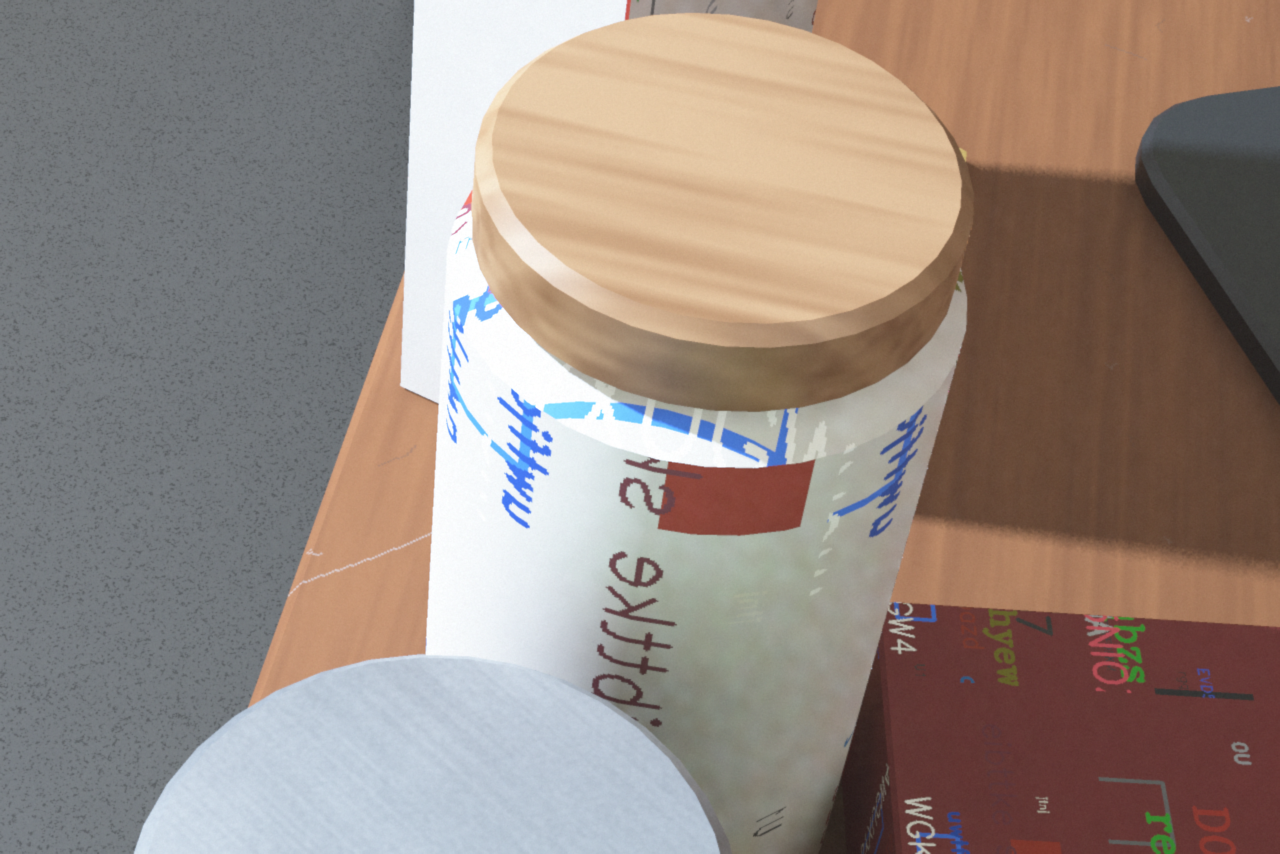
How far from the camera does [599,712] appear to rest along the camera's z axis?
29.2 centimetres

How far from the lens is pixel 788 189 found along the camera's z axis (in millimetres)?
294

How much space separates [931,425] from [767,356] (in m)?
0.038

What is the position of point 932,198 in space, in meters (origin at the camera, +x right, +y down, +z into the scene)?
(0.037, -0.029, 0.295)

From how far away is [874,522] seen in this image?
310 millimetres

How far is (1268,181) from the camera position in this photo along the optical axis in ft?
1.693

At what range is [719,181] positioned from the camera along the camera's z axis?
0.963 feet

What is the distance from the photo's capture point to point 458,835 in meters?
0.278

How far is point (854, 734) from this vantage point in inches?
15.63

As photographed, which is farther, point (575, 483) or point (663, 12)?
point (663, 12)

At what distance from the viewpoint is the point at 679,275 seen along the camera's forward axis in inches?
11.06

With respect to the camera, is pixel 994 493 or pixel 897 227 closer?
pixel 897 227

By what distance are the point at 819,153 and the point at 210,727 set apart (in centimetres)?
89.5

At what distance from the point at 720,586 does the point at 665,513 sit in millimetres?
16

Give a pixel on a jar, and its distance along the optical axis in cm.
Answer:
(698, 390), 28.2 cm

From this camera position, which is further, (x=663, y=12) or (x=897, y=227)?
(x=663, y=12)

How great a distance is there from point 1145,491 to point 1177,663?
8.4 centimetres

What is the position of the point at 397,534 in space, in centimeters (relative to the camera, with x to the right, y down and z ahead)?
(-4.5, 2.0, 43.6)
